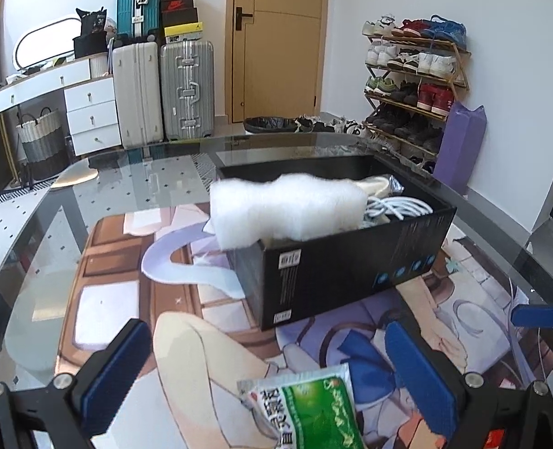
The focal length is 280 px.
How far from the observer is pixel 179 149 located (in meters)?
0.510

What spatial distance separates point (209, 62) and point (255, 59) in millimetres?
722

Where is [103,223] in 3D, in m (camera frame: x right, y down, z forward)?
(-0.201, -0.003, 0.282)

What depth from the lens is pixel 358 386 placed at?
0.496 feet

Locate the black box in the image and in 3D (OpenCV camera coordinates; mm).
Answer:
(344, 256), at (43, 20, 173)

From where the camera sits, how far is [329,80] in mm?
2385

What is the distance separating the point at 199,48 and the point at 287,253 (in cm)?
179.6

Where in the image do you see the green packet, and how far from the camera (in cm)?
(317, 428), 11.8 cm

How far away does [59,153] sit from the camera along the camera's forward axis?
1459mm

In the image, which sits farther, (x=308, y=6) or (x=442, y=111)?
(x=308, y=6)

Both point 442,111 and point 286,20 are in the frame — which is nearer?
point 442,111

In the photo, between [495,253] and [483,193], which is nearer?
[495,253]

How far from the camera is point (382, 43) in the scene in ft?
4.668

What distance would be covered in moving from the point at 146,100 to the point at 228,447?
6.111 feet

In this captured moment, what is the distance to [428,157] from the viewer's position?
1.434 meters

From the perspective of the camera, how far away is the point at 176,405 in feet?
0.436

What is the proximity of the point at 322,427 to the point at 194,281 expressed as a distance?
0.150 metres

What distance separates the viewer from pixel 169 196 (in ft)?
1.133

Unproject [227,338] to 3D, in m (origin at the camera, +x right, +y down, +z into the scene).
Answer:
(-0.034, 0.078, 0.178)
